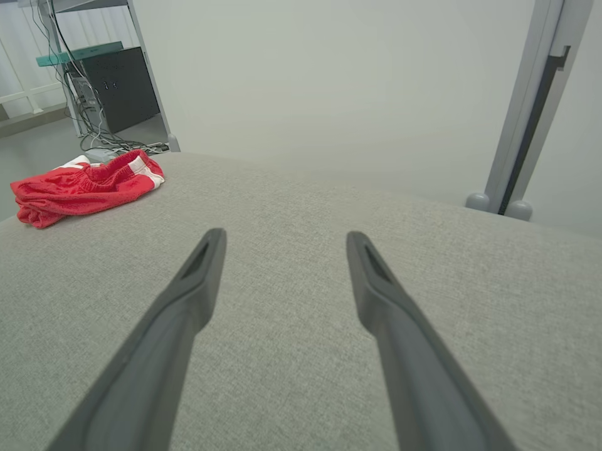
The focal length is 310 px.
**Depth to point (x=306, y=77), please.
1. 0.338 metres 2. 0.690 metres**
2.

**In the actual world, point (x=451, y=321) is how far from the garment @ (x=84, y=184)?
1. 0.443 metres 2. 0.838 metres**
1.

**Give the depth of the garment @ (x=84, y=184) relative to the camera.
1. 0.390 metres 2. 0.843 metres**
1.

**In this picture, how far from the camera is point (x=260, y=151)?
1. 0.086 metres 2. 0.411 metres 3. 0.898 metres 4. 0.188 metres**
3.

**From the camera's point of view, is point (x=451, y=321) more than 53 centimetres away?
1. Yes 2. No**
2.

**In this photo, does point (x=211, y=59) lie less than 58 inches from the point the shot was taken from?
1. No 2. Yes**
2.

